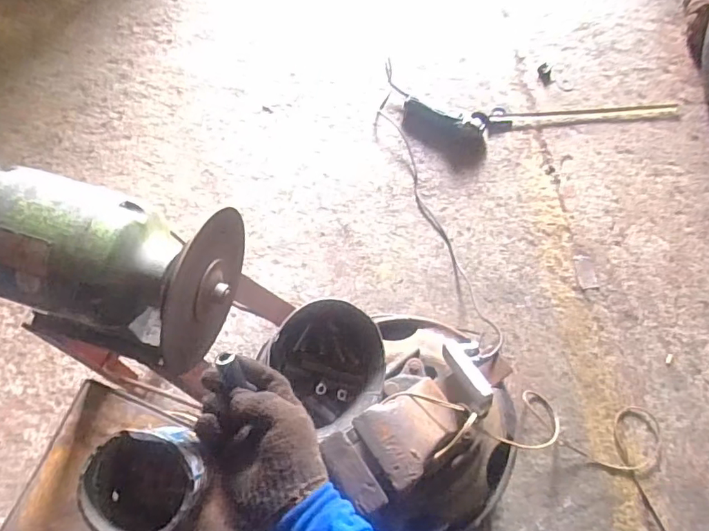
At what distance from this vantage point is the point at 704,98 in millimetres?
1838

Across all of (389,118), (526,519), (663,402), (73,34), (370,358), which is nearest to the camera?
(370,358)

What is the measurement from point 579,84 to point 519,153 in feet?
1.236

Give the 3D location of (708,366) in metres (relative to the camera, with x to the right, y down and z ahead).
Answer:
(1.051, 0.302, 1.516)

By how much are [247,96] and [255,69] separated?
0.136m

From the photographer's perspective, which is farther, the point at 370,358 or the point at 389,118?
the point at 389,118

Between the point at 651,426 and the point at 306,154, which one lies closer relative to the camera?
the point at 651,426

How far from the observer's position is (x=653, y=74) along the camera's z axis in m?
1.880

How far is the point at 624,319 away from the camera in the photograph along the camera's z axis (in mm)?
1538

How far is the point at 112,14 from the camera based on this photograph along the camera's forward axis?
1.953 metres

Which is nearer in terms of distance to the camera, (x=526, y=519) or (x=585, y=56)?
(x=526, y=519)

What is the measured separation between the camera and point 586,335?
150.7 centimetres

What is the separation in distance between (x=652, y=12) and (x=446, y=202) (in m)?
1.234

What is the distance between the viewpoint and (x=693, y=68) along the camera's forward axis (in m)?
1.884

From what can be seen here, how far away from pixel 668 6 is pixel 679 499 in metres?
1.784

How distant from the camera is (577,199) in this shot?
1658 millimetres

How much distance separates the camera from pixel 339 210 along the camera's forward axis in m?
1.606

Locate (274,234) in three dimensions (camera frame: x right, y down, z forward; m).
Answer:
(-0.251, -0.098, 1.603)

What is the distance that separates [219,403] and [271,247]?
1105mm

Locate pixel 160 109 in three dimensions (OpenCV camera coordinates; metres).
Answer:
(-0.670, -0.537, 1.759)

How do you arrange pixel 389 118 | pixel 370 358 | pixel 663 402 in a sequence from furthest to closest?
pixel 389 118
pixel 663 402
pixel 370 358

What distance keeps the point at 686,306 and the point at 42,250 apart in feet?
5.543

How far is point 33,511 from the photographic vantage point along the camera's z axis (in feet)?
3.254
